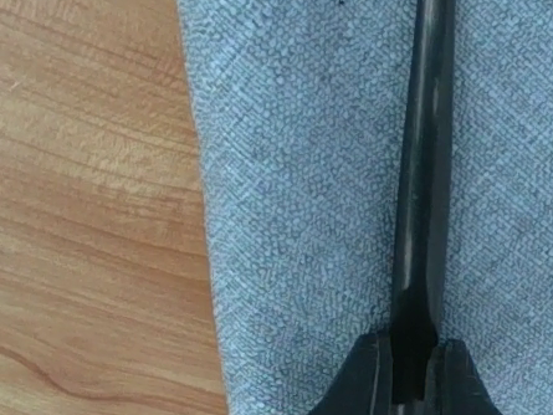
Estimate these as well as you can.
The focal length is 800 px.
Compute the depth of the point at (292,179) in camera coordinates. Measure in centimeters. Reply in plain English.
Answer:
The camera is 13.5 cm from the point at (292,179).
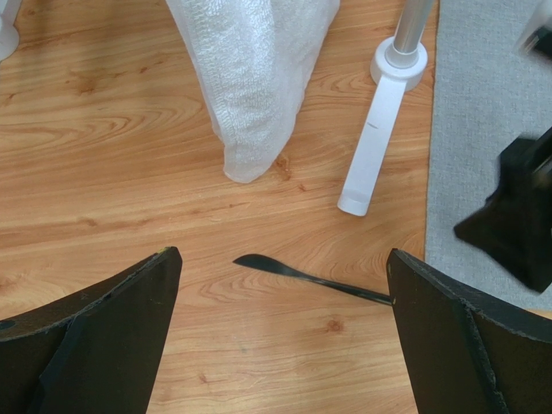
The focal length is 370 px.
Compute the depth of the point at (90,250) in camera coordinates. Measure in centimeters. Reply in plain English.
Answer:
The camera is 38.9 cm from the point at (90,250).
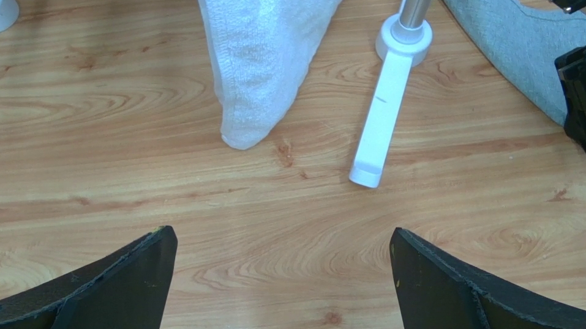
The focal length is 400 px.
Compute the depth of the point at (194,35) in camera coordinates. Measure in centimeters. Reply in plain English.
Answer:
The camera is 47.5 cm from the point at (194,35).
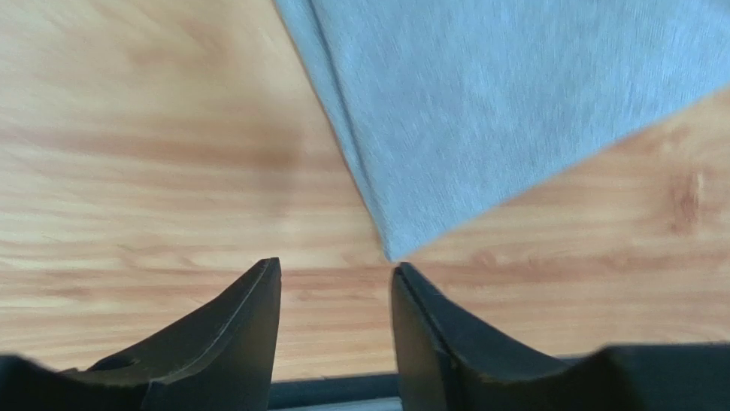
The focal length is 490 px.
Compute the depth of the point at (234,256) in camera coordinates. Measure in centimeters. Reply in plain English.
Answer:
The camera is 22.0 cm from the point at (234,256).
